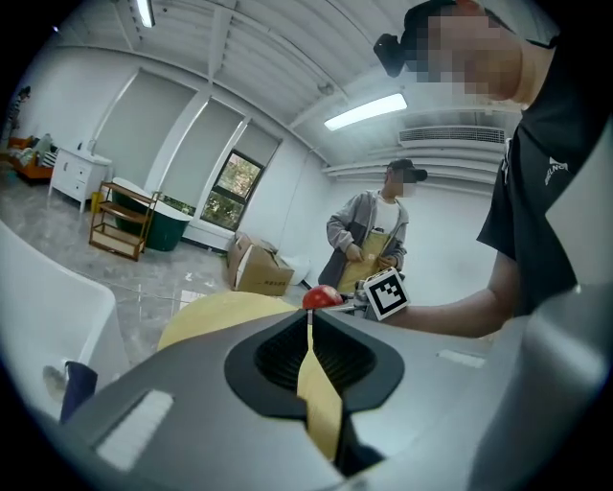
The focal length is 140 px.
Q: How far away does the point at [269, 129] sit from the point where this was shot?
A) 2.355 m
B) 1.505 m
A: A
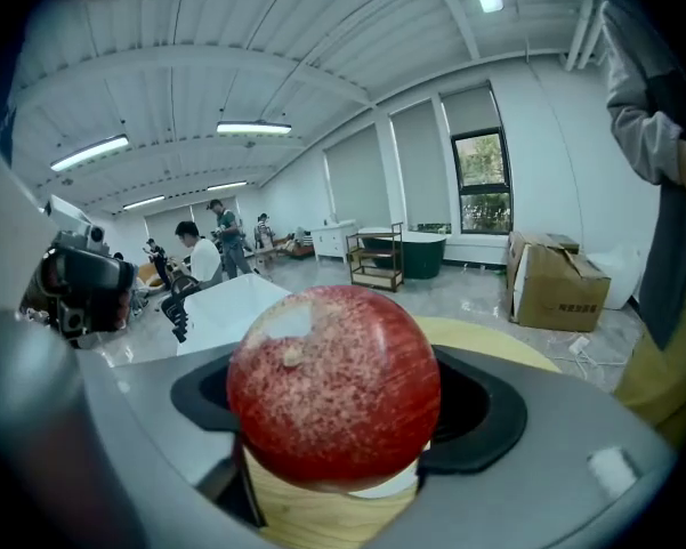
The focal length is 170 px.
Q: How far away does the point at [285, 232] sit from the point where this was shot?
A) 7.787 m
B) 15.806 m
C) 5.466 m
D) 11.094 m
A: C
